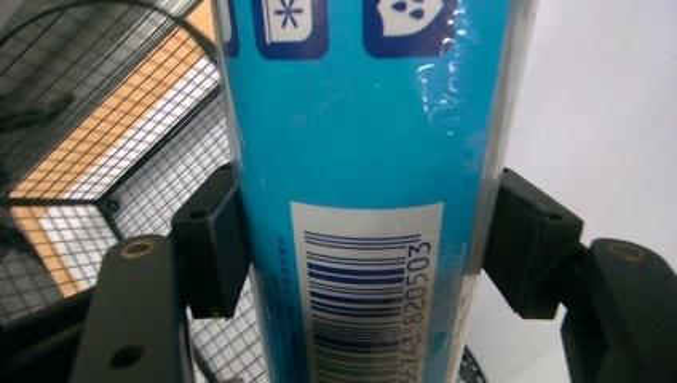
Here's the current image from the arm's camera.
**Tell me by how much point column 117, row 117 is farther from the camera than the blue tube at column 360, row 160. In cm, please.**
28.3 cm.

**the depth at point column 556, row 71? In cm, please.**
28.8 cm.

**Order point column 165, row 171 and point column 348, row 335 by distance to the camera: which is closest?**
Point column 348, row 335.

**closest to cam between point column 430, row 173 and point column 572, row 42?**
Point column 430, row 173.

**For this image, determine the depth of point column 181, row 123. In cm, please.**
33.5 cm.

